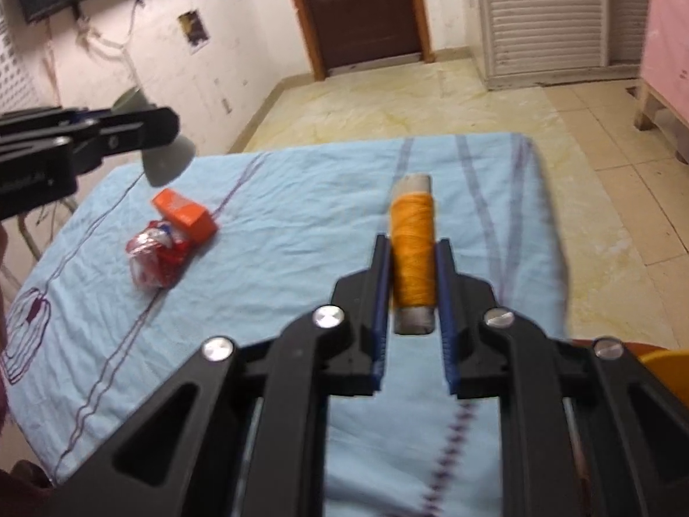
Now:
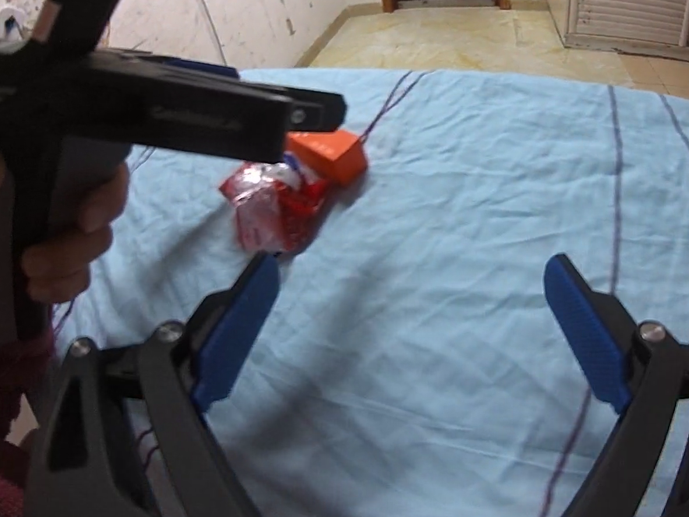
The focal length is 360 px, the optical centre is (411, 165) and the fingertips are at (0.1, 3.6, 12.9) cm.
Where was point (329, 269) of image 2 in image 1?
[187, 296]
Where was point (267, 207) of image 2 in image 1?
[149, 258]
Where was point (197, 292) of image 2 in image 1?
[117, 319]
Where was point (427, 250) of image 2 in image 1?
[242, 280]
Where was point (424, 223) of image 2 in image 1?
[243, 263]
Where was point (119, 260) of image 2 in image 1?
[72, 305]
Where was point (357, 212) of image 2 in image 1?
[206, 260]
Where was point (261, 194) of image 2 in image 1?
[145, 250]
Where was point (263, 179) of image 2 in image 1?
[148, 240]
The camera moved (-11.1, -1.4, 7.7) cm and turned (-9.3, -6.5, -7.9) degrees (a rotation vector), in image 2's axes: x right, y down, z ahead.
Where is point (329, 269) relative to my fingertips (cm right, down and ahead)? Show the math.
Same point in image 1: (187, 296)
Lens distortion: too large to triangulate
Depth by eye ≈ 17.3 cm
Right of the camera ≈ -4.1 cm
Down from the camera ≈ 5.3 cm
Offset = (right, down, depth) - fingertips = (-4.1, 5.3, 17.3) - (0.1, 3.6, 12.9) = (-4.2, 1.7, 4.4) cm
Between the fingers? no
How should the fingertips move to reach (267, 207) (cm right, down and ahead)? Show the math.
Same point in image 1: (149, 258)
Lens distortion: too large to triangulate
Depth by eye ≈ 17.5 cm
Right of the camera ≈ -7.5 cm
Down from the camera ≈ 2.2 cm
Offset = (right, down, depth) - fingertips = (-7.5, 2.2, 17.5) - (0.1, 3.6, 12.9) = (-7.6, -1.4, 4.6) cm
Between the fingers? no
